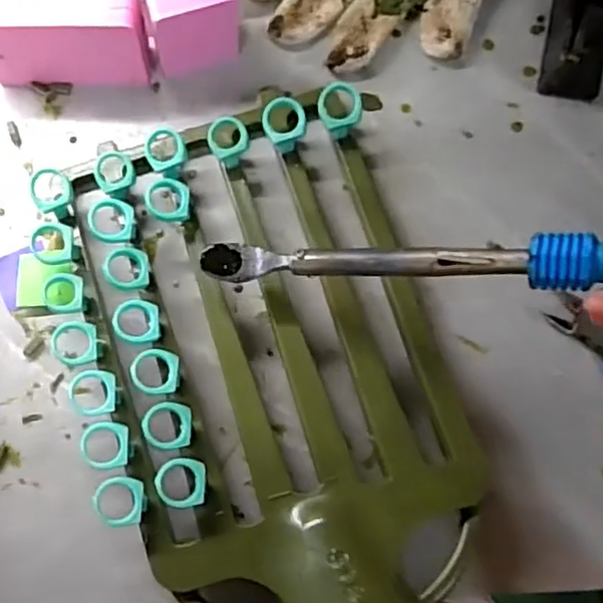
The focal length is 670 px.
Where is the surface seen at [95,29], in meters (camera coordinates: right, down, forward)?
(-0.131, -0.170, 0.413)

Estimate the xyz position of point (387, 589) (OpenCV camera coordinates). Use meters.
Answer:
(0.044, 0.155, 0.360)

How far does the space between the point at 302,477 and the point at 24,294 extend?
8.53 inches

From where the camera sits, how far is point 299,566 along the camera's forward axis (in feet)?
1.179

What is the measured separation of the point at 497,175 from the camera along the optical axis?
0.485m

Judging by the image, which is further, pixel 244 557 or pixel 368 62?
pixel 368 62

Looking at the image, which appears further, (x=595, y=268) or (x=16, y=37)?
(x=16, y=37)

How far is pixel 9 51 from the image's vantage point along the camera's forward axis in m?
0.419

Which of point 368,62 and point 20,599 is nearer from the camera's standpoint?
point 20,599

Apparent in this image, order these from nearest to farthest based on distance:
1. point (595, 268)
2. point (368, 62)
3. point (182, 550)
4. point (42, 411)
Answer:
point (595, 268), point (182, 550), point (42, 411), point (368, 62)

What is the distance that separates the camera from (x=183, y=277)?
17.35 inches

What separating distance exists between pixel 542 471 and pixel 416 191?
0.196 metres

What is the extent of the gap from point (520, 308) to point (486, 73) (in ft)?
0.548

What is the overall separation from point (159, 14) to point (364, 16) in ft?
0.483

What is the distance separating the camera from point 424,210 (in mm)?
470

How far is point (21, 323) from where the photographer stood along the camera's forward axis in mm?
422

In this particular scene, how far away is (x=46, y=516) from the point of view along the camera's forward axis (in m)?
0.397

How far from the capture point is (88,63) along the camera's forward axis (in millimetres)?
436

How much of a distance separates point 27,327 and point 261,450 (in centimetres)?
17.7

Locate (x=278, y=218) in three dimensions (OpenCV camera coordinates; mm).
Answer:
(-19, -55, 454)

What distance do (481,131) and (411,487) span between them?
0.249 metres

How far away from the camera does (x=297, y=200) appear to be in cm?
45.1

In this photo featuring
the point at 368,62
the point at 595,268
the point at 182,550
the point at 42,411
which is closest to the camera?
the point at 595,268
